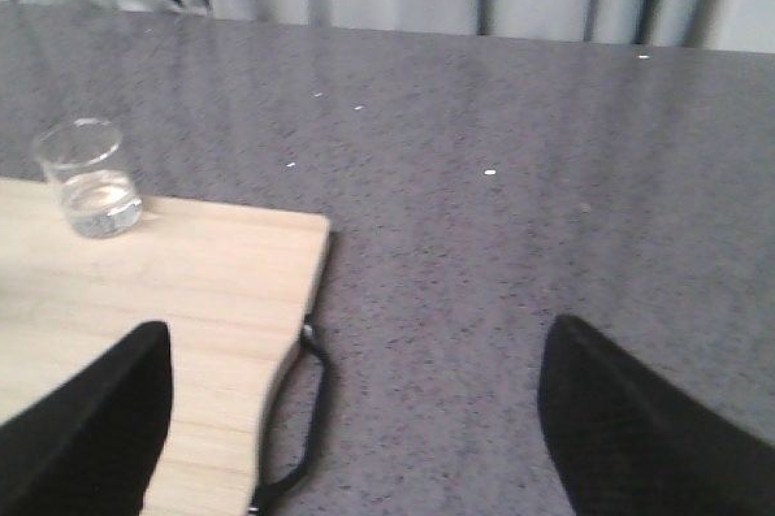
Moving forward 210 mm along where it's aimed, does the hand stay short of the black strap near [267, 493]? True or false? false
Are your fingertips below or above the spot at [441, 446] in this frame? above
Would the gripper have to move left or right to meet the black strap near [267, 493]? left
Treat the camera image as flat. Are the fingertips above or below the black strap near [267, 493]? above
